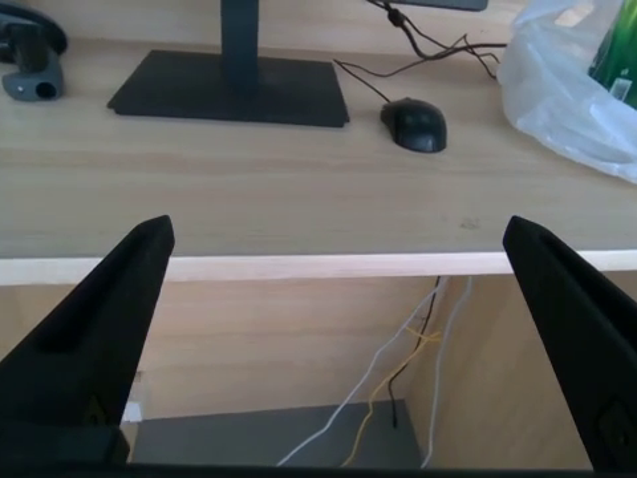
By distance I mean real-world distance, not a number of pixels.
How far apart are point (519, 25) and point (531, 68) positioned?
94mm

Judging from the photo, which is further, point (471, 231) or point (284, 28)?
point (284, 28)

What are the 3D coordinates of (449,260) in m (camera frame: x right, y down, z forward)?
(0.082, 0.014, 0.271)

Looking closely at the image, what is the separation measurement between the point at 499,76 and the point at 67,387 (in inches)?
22.71

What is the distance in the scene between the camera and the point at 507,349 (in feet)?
2.549

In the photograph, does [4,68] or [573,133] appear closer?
[573,133]

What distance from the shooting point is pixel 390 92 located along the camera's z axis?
53.2cm

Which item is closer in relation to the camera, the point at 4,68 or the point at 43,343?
the point at 43,343

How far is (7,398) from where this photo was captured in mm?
68

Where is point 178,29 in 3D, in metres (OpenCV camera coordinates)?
(-0.195, -0.291, 0.602)

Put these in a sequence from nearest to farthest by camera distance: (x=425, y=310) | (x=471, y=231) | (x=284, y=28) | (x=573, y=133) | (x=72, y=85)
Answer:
(x=471, y=231), (x=573, y=133), (x=72, y=85), (x=284, y=28), (x=425, y=310)

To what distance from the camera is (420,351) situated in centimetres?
107.3

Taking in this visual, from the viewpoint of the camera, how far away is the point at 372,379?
1143 mm

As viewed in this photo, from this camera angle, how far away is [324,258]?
10.04 inches

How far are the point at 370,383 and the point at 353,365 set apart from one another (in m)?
0.092

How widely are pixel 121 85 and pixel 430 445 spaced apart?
3.409 feet

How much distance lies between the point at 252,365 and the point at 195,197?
2.725ft

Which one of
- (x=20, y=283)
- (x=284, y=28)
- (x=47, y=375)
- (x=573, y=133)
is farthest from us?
(x=284, y=28)

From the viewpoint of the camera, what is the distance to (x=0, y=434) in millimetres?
62

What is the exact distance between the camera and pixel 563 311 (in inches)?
4.01

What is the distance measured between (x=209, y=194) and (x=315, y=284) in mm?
633

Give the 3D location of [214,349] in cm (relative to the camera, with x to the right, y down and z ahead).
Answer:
(-24.0, 25.8, 99.2)

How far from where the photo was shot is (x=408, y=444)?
1127mm
